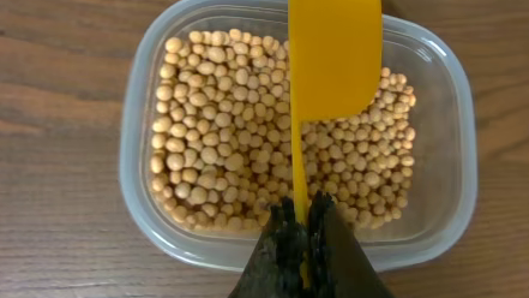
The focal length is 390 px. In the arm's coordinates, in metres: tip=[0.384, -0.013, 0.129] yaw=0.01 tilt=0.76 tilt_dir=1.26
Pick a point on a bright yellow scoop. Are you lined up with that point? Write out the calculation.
Bright yellow scoop: at (336, 13)
Where the gripper would land if it went straight down: (292, 240)
Offset right in the picture ≈ 0.014 m
Offset up in the picture ≈ 0.063 m
Picture right, in the arm's axes = (cos(yaw), sin(yaw)) = (cos(0.01), sin(0.01)) = (1.000, 0.010)
Picture up, in the arm's axes = (-sin(yaw), cos(yaw)) = (-0.010, 1.000)
Move = offset right × picture right + offset up × picture up = 0.014 × (1.000, 0.010) + 0.063 × (-0.010, 1.000) = (0.013, 0.063) m
New position = tip + move = (0.384, -0.013) + (0.013, 0.063) = (0.397, 0.050) m
Length of the move = √(0.013² + 0.063²) = 0.064 m
Lined up (within 0.02 m)? 0.064 ≥ 0.02, so no
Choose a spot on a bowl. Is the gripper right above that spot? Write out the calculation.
Bowl: at (415, 237)
Where the gripper would land if it went straight down: (292, 240)
Offset right in the picture ≈ 0.080 m
Offset up in the picture ≈ -0.005 m
Picture right, in the arm's axes = (cos(yaw), sin(yaw)) = (cos(0.01), sin(0.01)) = (1.000, 0.010)
Picture up, in the arm's axes = (-sin(yaw), cos(yaw)) = (-0.010, 1.000)
Move = offset right × picture right + offset up × picture up = 0.080 × (1.000, 0.010) + (-0.005) × (-0.010, 1.000) = (0.080, -0.004) m
New position = tip + move = (0.384, -0.013) + (0.080, -0.004) = (0.464, -0.017) m
Length of the move = √(0.080² + (-0.004)²) = 0.080 m
Lined up (within 0.02 m)? 0.080 ≥ 0.02, so no
